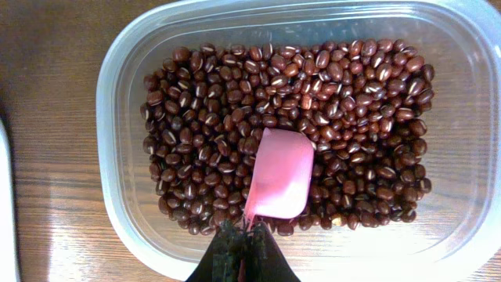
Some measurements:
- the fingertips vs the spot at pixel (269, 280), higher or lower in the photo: Higher.
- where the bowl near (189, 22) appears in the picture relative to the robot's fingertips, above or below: Above.
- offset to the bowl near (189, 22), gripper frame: 2.4 cm left; 7.2 cm up; 4.2 cm forward.
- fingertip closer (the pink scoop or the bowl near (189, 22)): The pink scoop.
